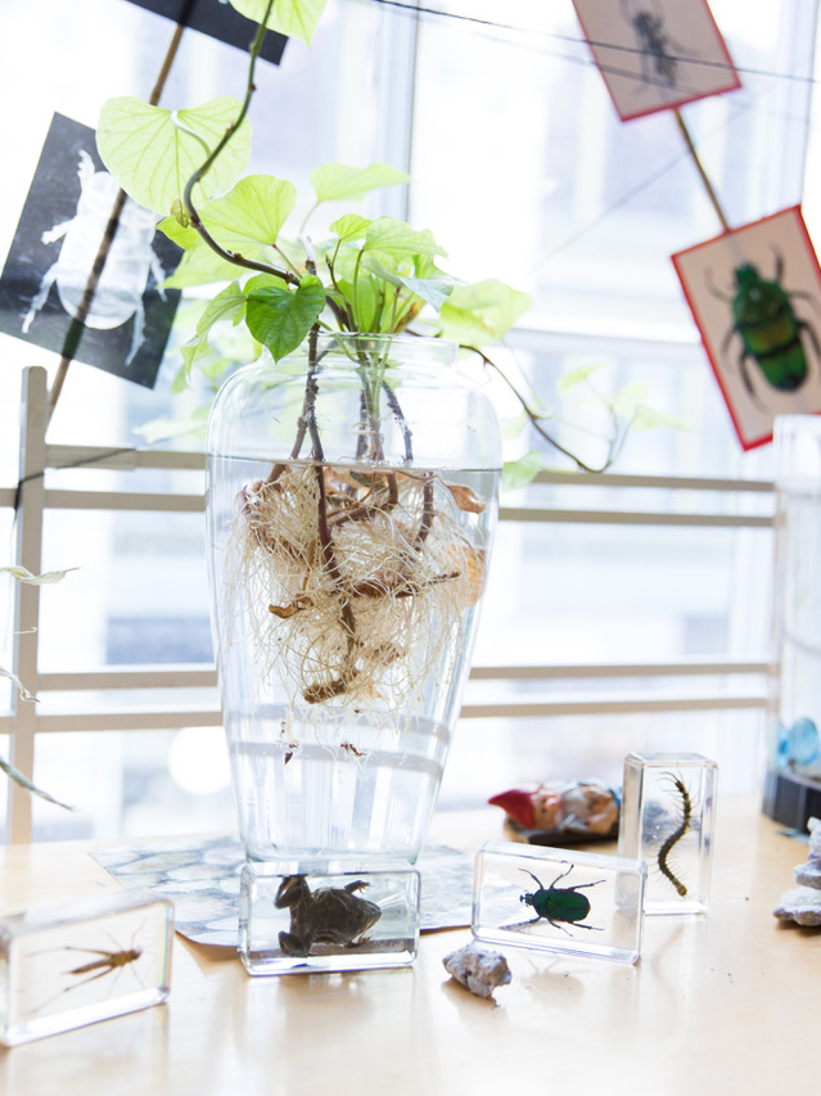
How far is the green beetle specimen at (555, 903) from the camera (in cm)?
66.5
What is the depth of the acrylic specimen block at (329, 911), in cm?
61.2
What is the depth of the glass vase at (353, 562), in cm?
66.4
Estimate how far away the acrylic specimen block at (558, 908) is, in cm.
66.3
